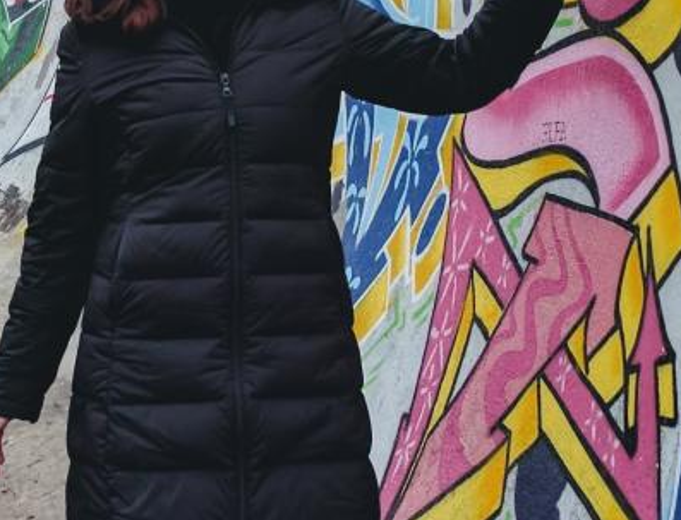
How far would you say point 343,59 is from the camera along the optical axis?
3233mm

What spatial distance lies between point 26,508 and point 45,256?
2.51 metres

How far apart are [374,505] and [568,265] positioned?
796 millimetres

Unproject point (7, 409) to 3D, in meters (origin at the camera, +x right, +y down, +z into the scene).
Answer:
(-0.61, 0.27, 3.29)

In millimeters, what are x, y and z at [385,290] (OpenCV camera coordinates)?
(122, 83, 4892)

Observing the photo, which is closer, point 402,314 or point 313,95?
point 313,95

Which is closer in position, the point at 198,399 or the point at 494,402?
the point at 198,399

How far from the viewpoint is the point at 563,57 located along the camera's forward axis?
378cm

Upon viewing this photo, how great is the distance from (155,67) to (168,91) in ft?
0.19

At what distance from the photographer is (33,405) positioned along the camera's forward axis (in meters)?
3.33

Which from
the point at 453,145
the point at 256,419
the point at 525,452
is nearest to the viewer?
the point at 256,419

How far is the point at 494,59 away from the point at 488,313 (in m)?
1.07

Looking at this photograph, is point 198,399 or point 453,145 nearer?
point 198,399

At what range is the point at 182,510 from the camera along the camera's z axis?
10.1 ft

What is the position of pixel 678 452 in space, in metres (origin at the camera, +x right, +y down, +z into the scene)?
(0.60, 0.34, 3.21)

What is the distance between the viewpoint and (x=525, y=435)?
150 inches

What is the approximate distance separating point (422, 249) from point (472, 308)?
1.48ft

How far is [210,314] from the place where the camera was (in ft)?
10.1

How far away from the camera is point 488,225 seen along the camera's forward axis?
13.8 ft

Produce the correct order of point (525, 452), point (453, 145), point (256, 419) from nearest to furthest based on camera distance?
point (256, 419)
point (525, 452)
point (453, 145)

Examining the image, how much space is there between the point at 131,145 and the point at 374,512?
2.56ft

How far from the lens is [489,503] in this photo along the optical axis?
3.91 m

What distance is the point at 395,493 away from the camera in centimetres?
439
